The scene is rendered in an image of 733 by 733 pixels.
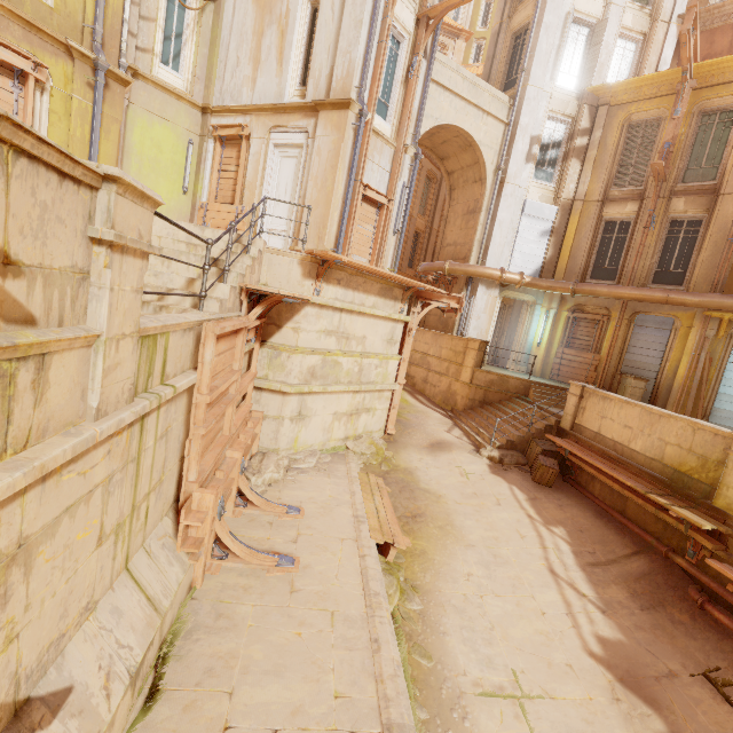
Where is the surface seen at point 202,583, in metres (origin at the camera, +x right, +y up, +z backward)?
(-2.23, -2.94, -4.97)

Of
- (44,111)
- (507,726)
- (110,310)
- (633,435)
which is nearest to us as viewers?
(110,310)

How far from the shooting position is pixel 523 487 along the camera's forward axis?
10227 millimetres

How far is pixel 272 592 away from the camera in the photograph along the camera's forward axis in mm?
5090

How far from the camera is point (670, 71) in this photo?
44.9ft

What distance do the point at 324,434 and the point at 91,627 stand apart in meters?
7.06

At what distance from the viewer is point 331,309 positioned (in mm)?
9273

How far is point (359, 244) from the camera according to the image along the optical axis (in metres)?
12.2

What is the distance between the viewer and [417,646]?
5.53 metres

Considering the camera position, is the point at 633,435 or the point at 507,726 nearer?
the point at 507,726

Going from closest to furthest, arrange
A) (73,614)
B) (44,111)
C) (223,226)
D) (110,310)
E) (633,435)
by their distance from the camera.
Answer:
(110,310)
(73,614)
(44,111)
(633,435)
(223,226)

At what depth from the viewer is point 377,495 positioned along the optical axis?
848cm

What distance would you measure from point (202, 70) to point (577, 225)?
15.8 meters

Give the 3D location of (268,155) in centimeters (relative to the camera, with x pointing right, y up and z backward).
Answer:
(-315, 680, -1180)

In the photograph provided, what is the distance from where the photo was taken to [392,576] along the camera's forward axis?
6.34 metres

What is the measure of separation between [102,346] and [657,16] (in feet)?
78.5

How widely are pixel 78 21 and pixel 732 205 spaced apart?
1973 centimetres

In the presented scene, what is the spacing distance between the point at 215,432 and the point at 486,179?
15422 millimetres

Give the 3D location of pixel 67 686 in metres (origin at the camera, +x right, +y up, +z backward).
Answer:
(-2.24, -2.39, -2.74)

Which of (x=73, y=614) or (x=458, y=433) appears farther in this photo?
(x=458, y=433)

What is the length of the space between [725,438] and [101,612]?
33.7ft

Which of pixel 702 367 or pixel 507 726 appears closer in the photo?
pixel 507 726

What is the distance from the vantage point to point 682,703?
545 cm
